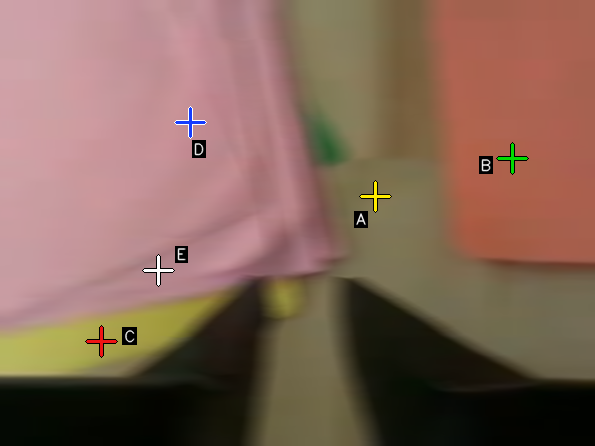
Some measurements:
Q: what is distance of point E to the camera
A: 146 mm
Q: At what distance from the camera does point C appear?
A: 140 mm
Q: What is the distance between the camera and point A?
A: 149 mm
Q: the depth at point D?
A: 170 mm
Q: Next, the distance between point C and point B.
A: 161 mm
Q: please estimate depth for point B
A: 147 mm
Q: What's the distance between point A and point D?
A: 84 mm
